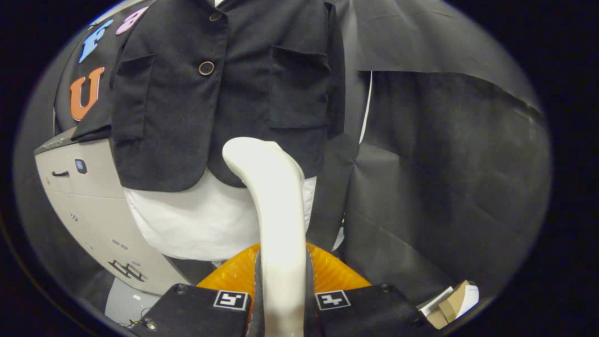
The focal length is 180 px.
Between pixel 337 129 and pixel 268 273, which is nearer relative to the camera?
pixel 268 273

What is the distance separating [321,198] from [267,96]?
2.503 feet

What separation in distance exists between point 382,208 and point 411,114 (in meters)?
0.479

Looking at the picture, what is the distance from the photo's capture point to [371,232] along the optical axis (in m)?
0.796

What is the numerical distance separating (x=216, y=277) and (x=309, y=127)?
252 millimetres

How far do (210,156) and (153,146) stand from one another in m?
0.094

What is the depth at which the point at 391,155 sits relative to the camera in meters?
0.701

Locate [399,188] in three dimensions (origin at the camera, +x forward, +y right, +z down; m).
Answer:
(0.666, 0.416, 0.091)

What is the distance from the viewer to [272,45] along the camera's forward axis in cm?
20.4

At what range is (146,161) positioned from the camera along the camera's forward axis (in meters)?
0.195

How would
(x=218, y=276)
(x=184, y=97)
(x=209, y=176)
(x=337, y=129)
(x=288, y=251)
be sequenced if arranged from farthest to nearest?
(x=337, y=129) → (x=209, y=176) → (x=184, y=97) → (x=288, y=251) → (x=218, y=276)

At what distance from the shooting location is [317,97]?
25.9 centimetres

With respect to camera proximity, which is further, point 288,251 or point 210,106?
point 210,106

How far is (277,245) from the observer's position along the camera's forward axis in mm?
103

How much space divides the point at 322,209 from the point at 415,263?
0.595m

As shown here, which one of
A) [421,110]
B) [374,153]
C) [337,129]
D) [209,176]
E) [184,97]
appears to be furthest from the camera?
[374,153]

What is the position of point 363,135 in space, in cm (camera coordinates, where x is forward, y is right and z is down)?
(84.3, 31.6, -18.9)

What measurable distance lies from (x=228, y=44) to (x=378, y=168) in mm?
765

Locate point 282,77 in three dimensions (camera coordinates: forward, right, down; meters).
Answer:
(0.224, -0.021, -0.148)

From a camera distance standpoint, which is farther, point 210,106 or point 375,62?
point 375,62

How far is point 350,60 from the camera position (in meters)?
0.679

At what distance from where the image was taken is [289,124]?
25.4 centimetres

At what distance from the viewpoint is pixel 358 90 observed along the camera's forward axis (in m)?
0.736
